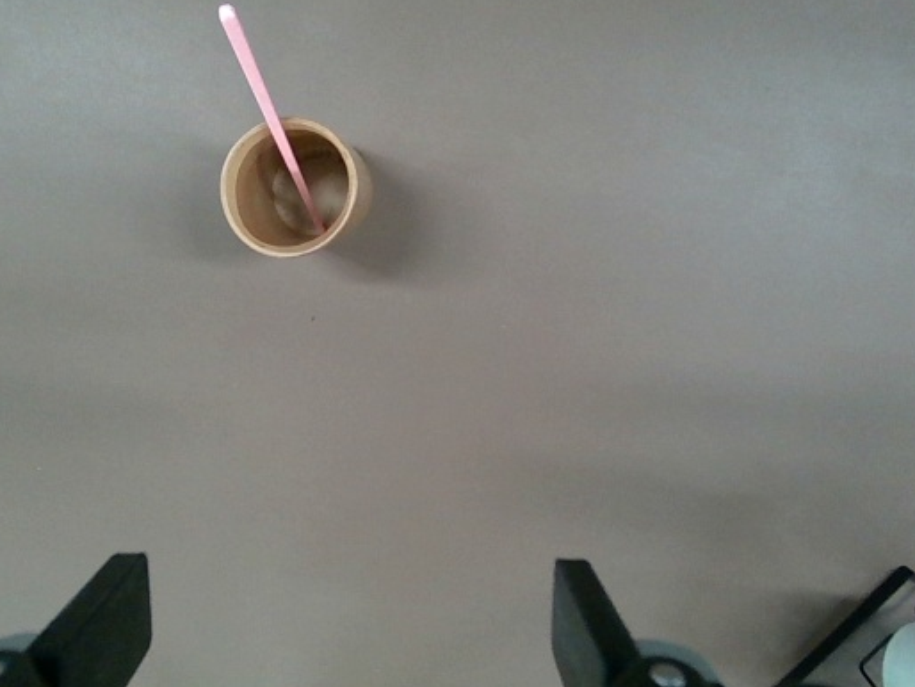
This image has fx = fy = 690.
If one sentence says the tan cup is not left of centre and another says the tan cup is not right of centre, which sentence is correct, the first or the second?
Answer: the second
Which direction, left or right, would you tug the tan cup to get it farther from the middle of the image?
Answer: left
